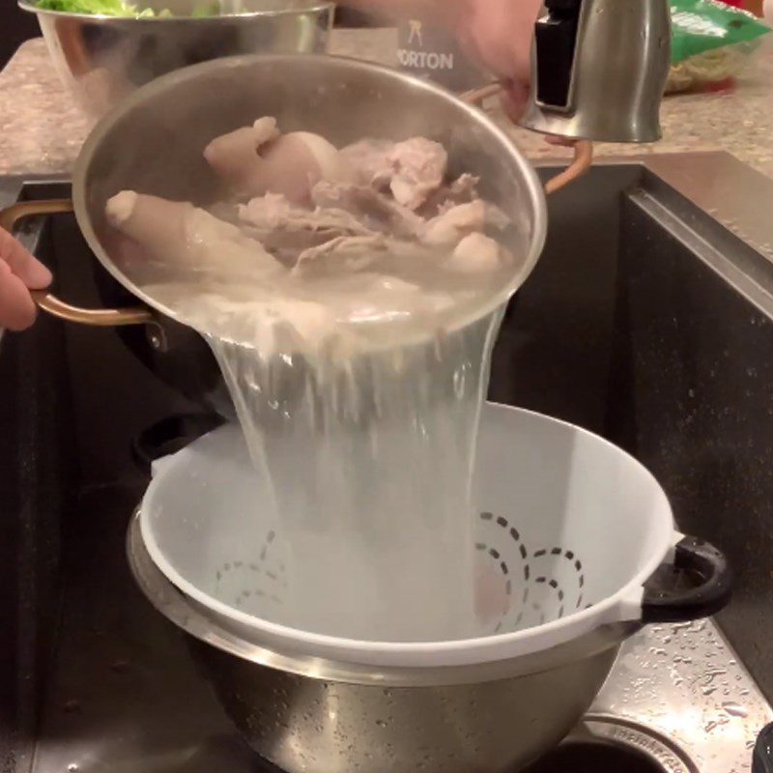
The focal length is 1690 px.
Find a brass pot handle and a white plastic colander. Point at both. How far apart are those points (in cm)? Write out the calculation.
Brass pot handle: at (577, 145), depth: about 89.2 cm
White plastic colander: at (527, 545), depth: about 90.2 cm
Offset across the image: about 21.4 cm
Depth offset = 90.2 - 89.2 = 1.0 cm
Distance = sqrt(offset across the image^2 + depth offset^2) = sqrt(21.4^2 + 1.0^2) = 21.4 cm
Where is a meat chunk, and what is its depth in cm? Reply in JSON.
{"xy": [186, 237], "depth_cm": 81.6}
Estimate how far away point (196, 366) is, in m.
0.894
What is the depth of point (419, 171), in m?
0.832
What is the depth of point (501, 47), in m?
0.923
